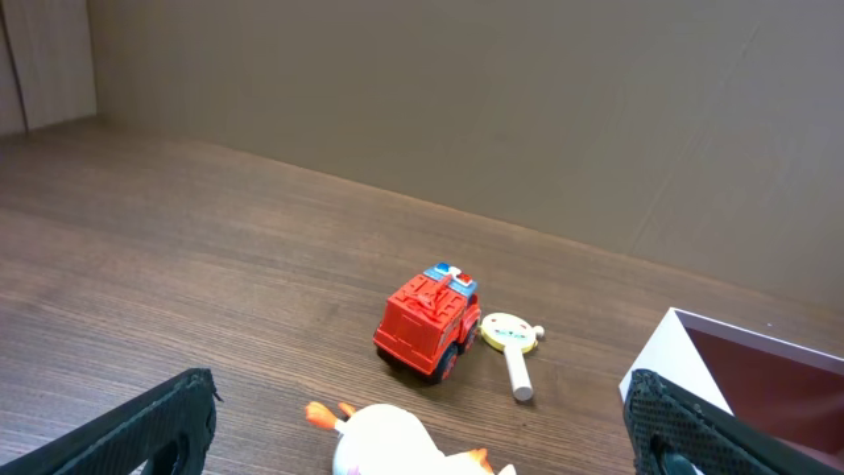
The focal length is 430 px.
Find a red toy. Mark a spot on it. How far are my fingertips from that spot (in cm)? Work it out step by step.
Where the fingertips would meet: at (419, 390), depth ≈ 9.5 cm
Red toy: at (426, 330), depth ≈ 29.8 cm
Ahead = object depth - fingertip depth = 29.8 - 9.5 = 20.3 cm
Right of the fingertips ≈ 0.3 cm
Down from the fingertips ≈ 3.0 cm
Distance = √(ahead² + right² + down²) = √(20.3² + 0.3² + 3.0²) = 20.5 cm
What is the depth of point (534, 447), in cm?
30.1
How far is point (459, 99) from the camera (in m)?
0.558
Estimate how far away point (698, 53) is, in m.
0.494
